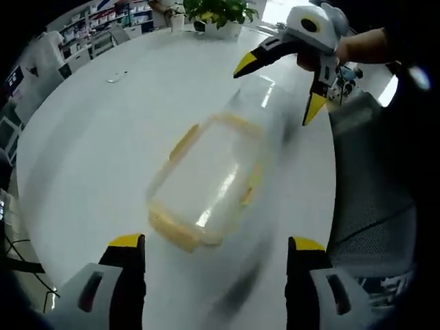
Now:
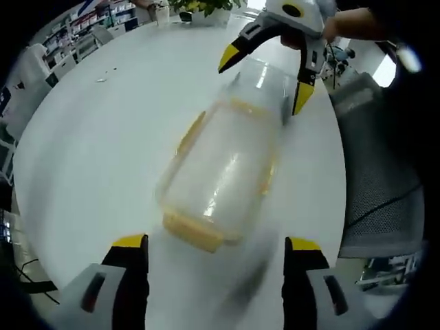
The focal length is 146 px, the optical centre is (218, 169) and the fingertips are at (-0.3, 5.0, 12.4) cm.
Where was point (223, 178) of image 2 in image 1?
[209, 186]
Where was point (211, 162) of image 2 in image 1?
[199, 171]
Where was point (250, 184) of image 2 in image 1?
[234, 194]
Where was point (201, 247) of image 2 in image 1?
[181, 247]
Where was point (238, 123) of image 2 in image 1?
[230, 138]
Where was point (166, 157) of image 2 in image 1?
[161, 160]
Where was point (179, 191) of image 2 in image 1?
[166, 194]
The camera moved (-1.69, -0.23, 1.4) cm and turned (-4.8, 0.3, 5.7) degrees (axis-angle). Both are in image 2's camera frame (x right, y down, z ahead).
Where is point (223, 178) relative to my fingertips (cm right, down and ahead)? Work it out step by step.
Match in image 1: (209, 186)
Lens distortion: too large to triangulate
Depth by eye: about 16.6 cm
Right of the camera = (x - centre x) * depth / focal length = (223 - 218) * 16.6 / 146 = 0.6 cm
Down from the camera = (y - centre y) * depth / focal length = (178 - 169) * 16.6 / 146 = 1.0 cm
From the fingertips = (right, down, depth) - fingertips = (0.6, 1.0, 16.6) - (-0.3, 5.0, 12.4) = (0.9, -4.0, 4.2) cm
Between the fingers? no
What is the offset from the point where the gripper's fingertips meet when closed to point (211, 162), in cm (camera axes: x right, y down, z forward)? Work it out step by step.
Match in image 1: (199, 171)
Lens distortion: small
Without the rotation = (199, 171) rotated by (4.8, -0.3, -5.7) degrees = (198, 161)
Shift in x = 198 - 211 = -13 px
Pixels from centre = 198 - 218 = -20 px
Depth = (focal length * move right - pixels from centre * move ahead) / shift = (146 * (-1.69) - (-20) * 1.4) / (-13) = (-246.74 - (-28)) / (-13) = -218.74 / (-13) = 16.8 cm
Right of the camera = (x - centre x) * depth / focal length = (211 - 218) * 16.8 / 146 = -0.8 cm
Down from the camera = (y - centre y) * depth / focal length = (162 - 169) * 16.8 / 146 = -0.8 cm
From the fingertips = (right, down, depth) - fingertips = (-0.8, -0.8, 16.8) - (-0.3, 5.0, 12.4) = (-0.5, -5.8, 4.4) cm
Between the fingers? no
